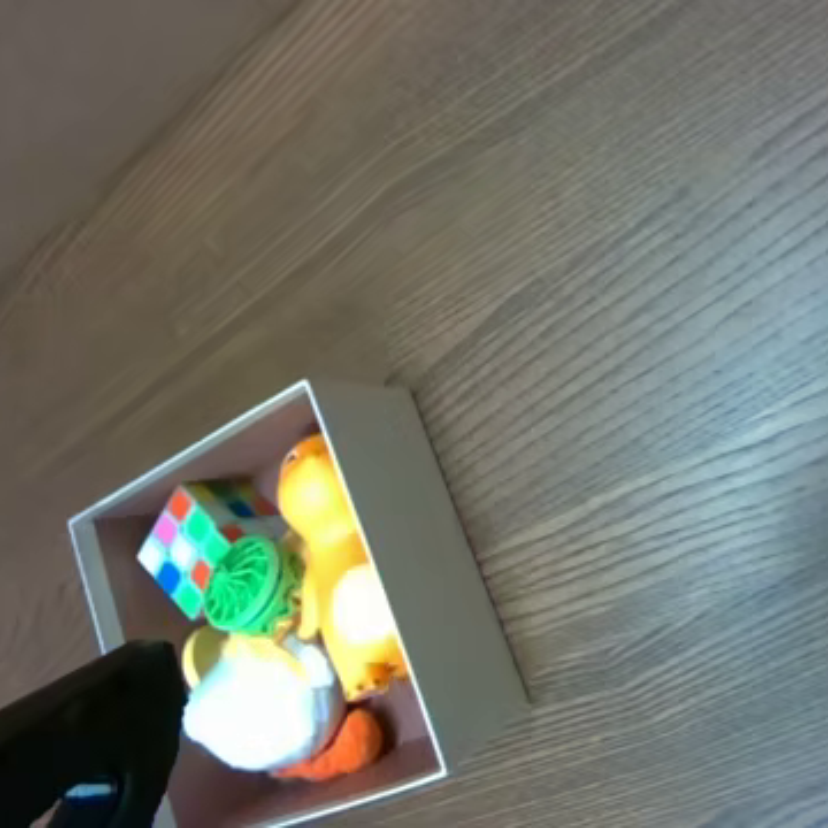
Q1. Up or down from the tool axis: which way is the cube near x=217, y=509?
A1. down

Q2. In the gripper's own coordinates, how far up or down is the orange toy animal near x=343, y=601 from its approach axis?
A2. down by 0.168 m

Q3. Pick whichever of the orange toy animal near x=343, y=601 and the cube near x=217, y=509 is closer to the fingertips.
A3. the orange toy animal

